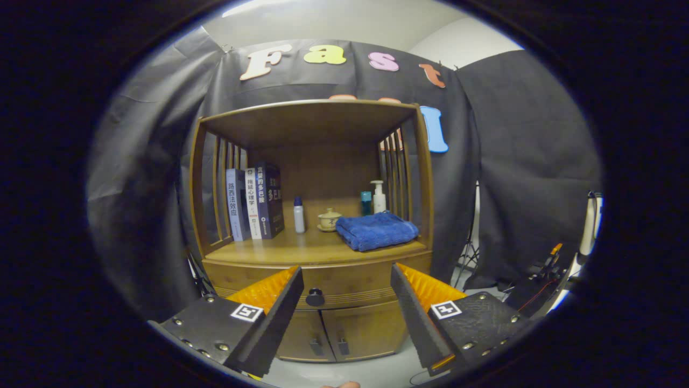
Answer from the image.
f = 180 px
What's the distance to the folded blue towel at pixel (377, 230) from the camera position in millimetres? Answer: 388
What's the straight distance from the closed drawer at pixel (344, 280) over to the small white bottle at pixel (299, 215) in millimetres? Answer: 316
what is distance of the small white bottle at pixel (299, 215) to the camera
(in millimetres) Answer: 565
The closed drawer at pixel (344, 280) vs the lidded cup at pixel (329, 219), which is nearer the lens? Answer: closed drawer
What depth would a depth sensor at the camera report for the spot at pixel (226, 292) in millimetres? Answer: 287
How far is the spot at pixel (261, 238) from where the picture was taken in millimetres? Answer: 495
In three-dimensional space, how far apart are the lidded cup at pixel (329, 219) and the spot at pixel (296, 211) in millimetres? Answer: 114
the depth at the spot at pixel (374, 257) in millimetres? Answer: 345
